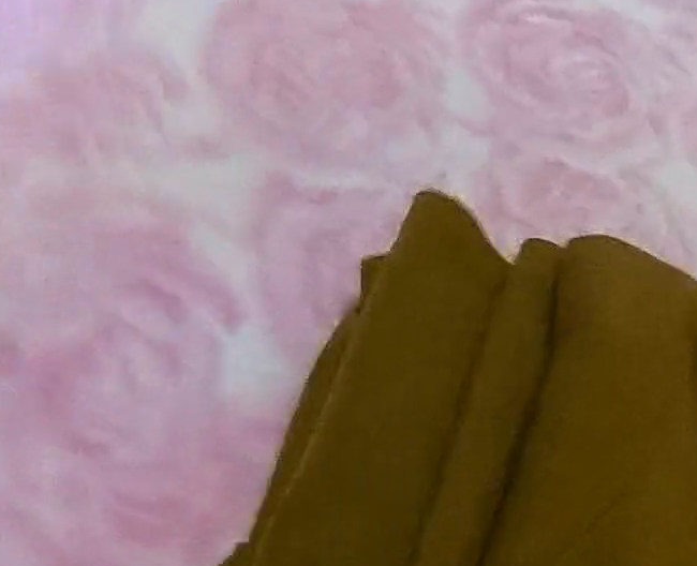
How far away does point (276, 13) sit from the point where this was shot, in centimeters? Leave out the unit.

35.7

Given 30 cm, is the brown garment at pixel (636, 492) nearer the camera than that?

Yes.

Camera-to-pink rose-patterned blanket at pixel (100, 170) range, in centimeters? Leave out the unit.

27.5

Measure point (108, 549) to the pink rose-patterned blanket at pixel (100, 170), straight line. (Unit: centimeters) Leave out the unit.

14.5

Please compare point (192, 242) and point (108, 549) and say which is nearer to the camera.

point (108, 549)

